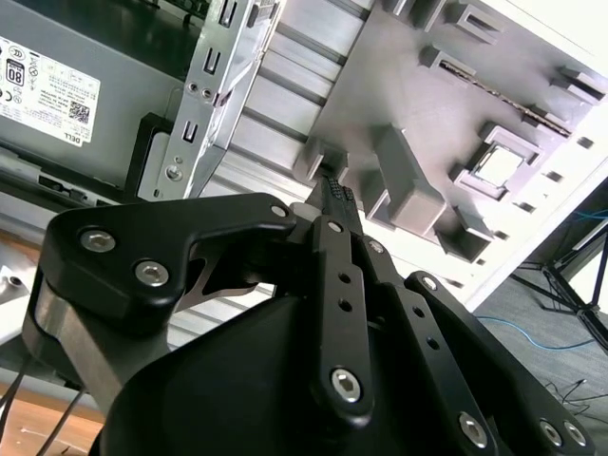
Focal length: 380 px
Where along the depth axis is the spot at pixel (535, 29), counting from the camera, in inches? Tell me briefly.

Looks like 12.0 in.

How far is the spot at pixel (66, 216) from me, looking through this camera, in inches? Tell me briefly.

The spot at pixel (66, 216) sits about 3.0 in away.

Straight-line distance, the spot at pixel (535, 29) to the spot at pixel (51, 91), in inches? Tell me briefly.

Around 13.9 in, point to point.

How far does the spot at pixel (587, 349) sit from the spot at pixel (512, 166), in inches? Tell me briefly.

It's about 74.4 in.

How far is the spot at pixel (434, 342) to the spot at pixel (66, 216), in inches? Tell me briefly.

That's roughly 3.3 in.

